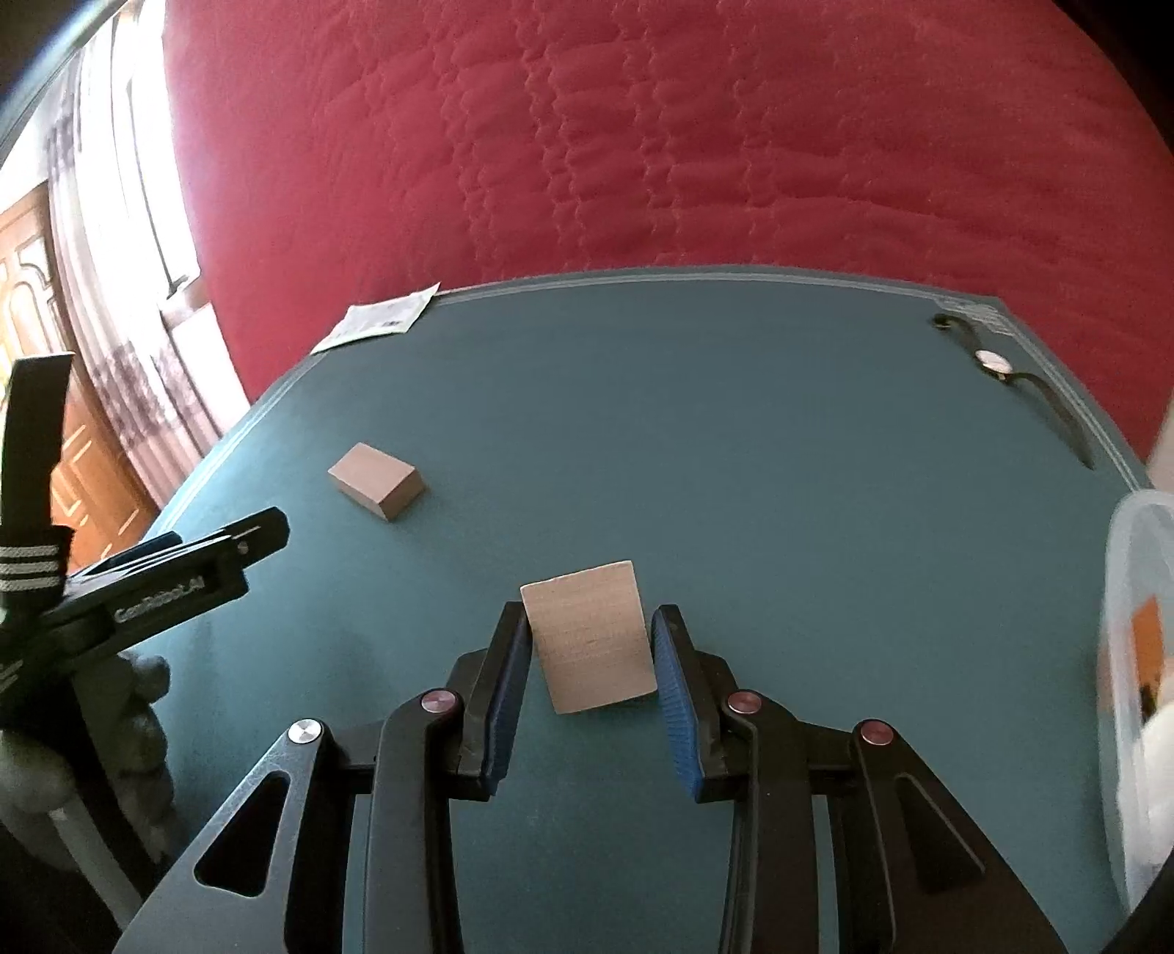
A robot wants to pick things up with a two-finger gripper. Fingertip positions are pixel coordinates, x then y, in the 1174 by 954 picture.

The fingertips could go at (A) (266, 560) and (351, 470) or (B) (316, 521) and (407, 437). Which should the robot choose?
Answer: B

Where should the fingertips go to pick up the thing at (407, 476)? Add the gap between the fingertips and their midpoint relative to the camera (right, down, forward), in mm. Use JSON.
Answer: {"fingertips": [[343, 516], [407, 456]], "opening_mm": 49, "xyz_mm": [-114, -8, 222]}

